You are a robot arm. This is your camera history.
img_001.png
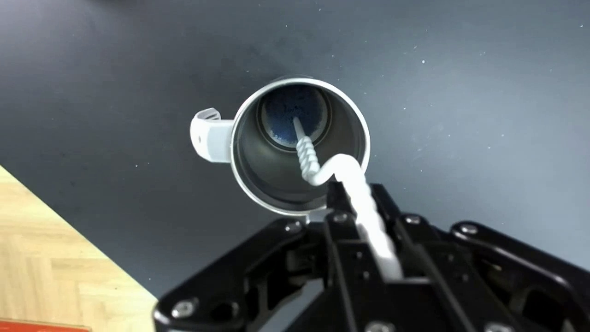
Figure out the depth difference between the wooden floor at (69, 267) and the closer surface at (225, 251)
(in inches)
32.3
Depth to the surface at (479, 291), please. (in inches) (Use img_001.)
3.3
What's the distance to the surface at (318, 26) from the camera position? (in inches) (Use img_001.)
16.0
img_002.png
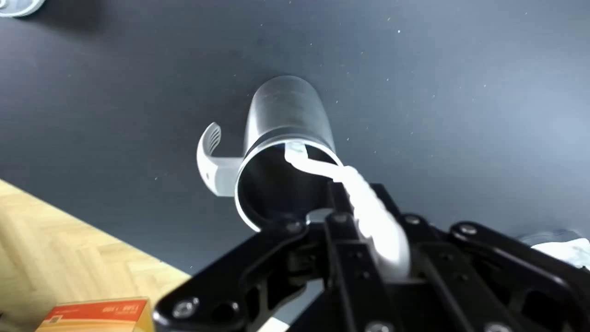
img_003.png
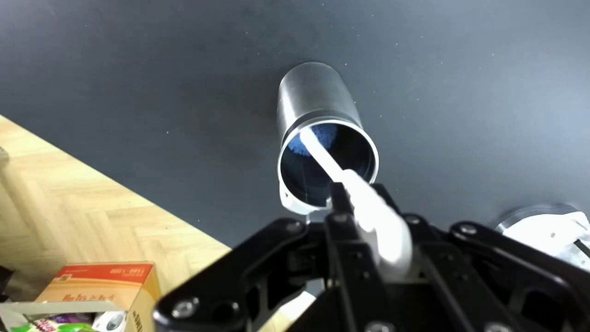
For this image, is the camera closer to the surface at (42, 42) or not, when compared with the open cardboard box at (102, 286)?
Yes.
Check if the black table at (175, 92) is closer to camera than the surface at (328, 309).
No.
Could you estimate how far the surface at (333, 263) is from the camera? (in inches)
3.9
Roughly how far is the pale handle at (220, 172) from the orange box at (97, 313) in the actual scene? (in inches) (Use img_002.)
62.1
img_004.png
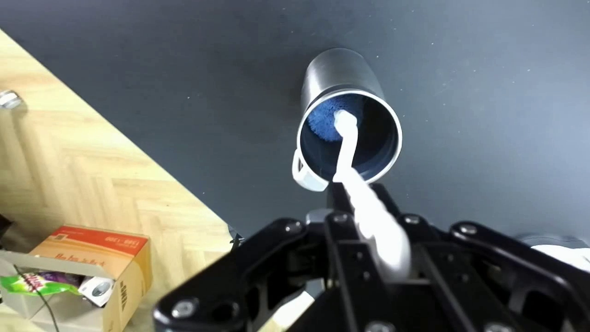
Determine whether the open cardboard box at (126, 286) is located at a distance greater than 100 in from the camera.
No.
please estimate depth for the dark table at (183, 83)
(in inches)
19.8
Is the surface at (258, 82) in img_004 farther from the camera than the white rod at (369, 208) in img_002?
Yes.
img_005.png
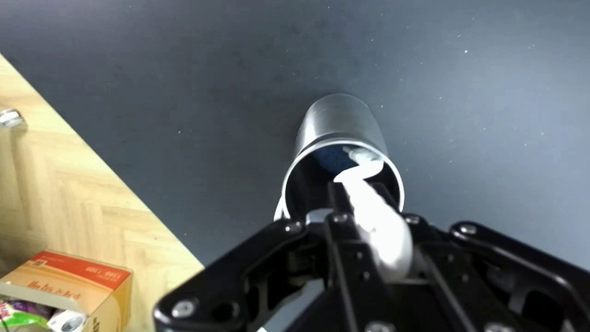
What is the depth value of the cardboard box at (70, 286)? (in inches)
53.3
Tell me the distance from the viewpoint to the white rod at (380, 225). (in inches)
5.0
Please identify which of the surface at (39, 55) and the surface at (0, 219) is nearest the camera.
surface at (39, 55)
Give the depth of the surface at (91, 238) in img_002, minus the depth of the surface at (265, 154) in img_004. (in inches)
33.8
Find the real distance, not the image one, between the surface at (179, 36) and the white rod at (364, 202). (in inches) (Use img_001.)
14.0
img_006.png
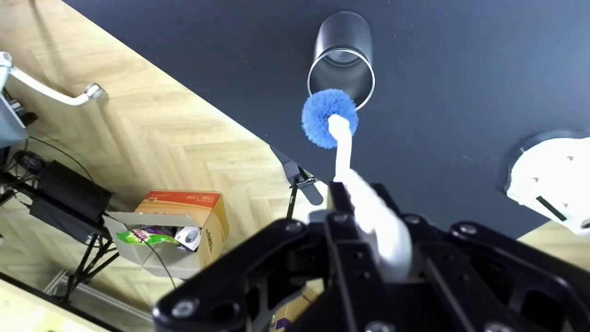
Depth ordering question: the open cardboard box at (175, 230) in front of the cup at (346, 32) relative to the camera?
No.
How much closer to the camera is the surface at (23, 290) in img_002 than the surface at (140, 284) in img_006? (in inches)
39.2
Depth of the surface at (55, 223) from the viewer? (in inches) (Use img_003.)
58.6
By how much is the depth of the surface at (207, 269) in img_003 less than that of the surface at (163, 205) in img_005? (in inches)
16.7
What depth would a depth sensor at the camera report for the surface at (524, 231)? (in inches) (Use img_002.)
22.6
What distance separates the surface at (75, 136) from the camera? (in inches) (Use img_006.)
70.7
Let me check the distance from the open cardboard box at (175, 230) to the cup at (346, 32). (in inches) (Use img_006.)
59.8
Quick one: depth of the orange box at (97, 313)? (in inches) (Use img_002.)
57.8
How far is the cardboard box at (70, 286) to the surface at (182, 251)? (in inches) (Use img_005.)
17.4
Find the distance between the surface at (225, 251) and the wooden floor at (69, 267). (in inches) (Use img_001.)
45.4
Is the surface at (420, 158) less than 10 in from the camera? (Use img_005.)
No.
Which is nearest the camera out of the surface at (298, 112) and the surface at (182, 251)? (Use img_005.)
surface at (298, 112)
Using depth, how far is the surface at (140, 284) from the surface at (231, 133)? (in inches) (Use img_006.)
61.8
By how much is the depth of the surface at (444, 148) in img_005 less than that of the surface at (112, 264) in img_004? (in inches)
38.0
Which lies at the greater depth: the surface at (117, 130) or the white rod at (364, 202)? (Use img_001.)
surface at (117, 130)
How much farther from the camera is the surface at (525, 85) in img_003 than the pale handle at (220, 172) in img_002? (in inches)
8.9
